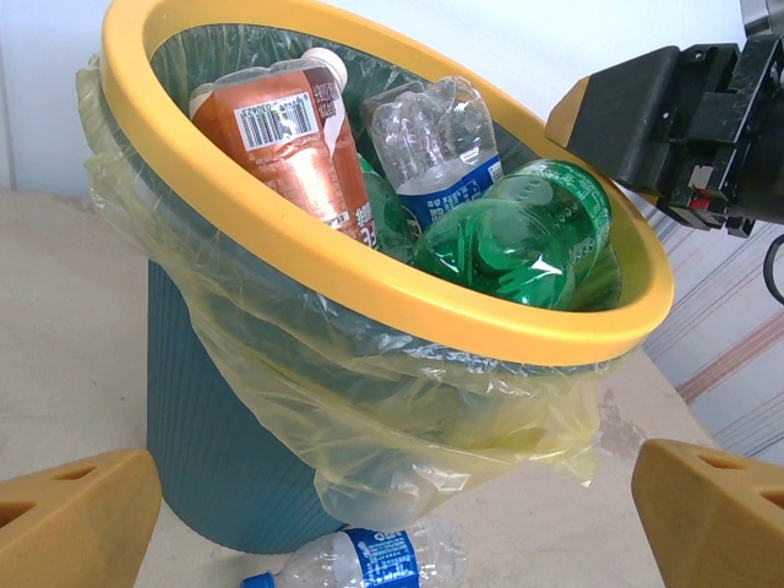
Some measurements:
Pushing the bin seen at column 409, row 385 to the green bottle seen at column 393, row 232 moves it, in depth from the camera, farther
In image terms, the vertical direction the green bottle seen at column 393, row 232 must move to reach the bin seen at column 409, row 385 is down.
